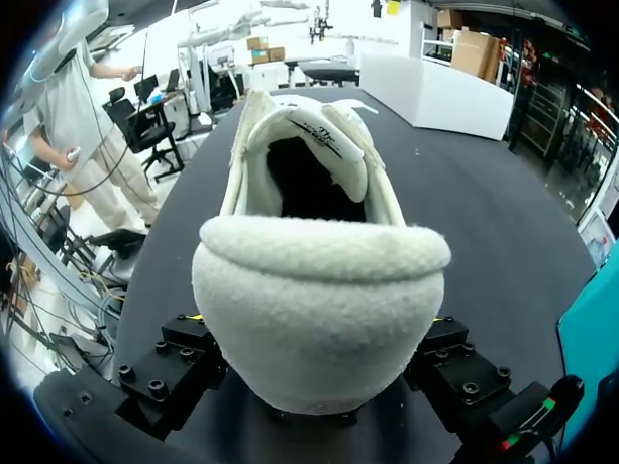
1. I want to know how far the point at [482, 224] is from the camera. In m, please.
0.176 m
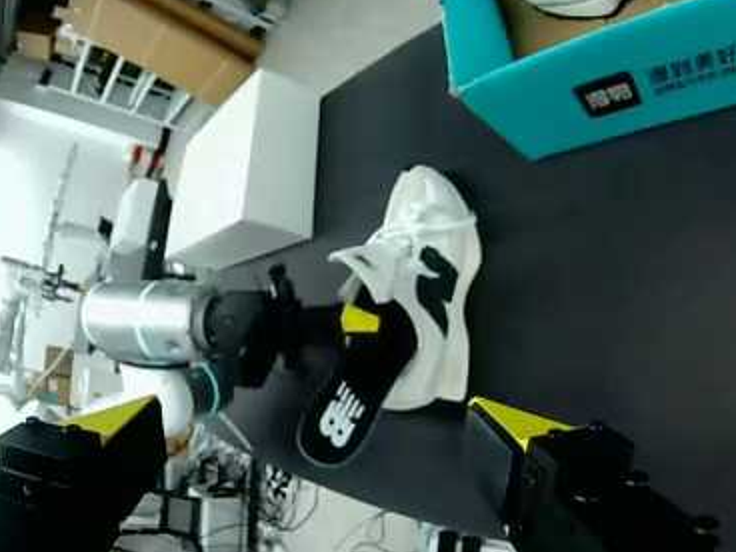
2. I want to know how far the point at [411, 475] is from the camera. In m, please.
0.482 m
